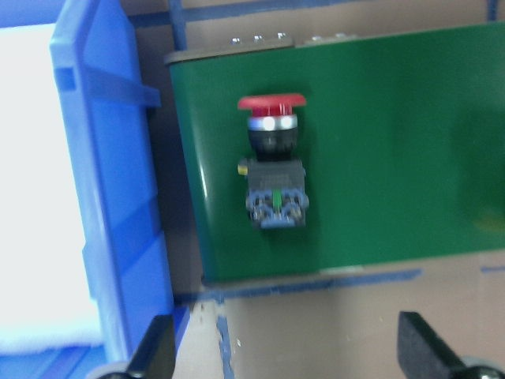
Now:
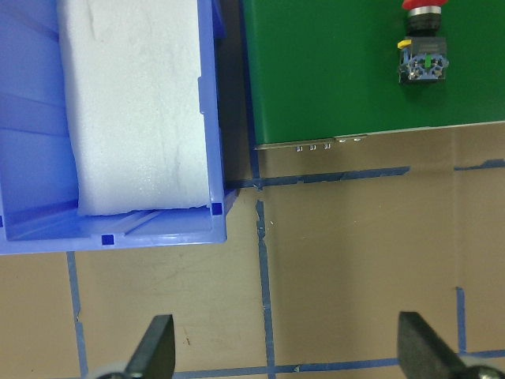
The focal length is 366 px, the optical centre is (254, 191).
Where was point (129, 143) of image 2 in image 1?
[32, 264]
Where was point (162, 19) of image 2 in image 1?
hidden
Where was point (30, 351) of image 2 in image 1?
out of view
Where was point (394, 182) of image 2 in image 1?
[400, 289]
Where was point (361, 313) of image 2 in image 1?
out of view
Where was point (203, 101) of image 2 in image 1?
[92, 284]
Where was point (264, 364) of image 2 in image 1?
out of view
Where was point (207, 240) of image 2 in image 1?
out of view
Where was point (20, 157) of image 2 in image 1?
out of view
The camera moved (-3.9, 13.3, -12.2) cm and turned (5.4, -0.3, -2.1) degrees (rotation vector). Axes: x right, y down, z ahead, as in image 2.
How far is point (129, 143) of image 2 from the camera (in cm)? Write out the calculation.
In image 1: (32, 264)
Lens distortion: small
Without the rotation = (32, 264) rotated by (-5.4, 0.3, 2.1) degrees = (26, 292)
Shift in y = 292 - 143 = 149 px
Pixels from centre = 292 - 191 = 101 px
Depth = (focal length * move down - pixels from centre * move ahead) / shift = (366 * 13.3 - 101 * (-12.2)) / 149 = (4867.8 - (-1232.2)) / 149 = 6100 / 149 = 40.9 cm
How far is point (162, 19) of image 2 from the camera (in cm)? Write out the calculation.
In image 1: hidden, so can't triangulate
Depth: about 39.9 cm
